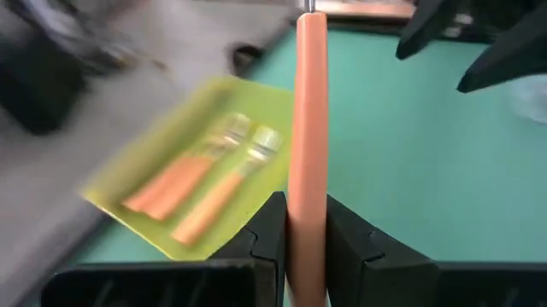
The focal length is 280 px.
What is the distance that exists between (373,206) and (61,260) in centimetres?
36.7

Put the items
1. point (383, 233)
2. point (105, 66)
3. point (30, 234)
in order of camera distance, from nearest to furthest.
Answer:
1. point (383, 233)
2. point (30, 234)
3. point (105, 66)

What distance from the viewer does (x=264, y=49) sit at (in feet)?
1.88

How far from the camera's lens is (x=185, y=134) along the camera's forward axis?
0.41 m

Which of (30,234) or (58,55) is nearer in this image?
(30,234)

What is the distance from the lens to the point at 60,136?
2.01m

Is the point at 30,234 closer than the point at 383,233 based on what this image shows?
No

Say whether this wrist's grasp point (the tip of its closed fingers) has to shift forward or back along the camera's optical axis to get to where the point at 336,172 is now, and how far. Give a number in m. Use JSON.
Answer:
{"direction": "forward", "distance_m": 0.249}

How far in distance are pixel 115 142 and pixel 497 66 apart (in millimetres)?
2136

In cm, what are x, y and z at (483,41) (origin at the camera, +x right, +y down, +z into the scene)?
(36.9, -20.5, 48.7)

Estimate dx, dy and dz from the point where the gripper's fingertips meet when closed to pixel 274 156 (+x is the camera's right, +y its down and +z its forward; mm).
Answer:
(-12, -19, 281)

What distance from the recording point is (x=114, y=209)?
33.3cm

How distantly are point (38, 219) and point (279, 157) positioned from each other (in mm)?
1790

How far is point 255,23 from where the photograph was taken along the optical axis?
9.288 ft

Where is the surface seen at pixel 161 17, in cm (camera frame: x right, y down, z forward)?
(-139.5, -168.9, 333.5)

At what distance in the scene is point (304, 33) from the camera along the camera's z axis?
0.09 meters

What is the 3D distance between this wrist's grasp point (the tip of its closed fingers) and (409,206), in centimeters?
24.9

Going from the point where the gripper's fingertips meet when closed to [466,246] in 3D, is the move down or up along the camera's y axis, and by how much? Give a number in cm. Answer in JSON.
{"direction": "down", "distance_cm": 7.2}

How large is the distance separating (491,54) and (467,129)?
1.037 feet

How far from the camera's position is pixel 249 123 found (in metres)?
0.44

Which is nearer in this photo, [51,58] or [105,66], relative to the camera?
[51,58]

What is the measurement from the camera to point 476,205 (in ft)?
0.98

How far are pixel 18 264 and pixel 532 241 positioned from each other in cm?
190.9

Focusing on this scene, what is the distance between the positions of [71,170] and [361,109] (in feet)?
6.46

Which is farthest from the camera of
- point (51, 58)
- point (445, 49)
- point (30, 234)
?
point (51, 58)

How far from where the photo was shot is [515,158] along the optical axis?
331 mm

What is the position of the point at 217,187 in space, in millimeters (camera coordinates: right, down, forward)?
(-78, 41, 368)
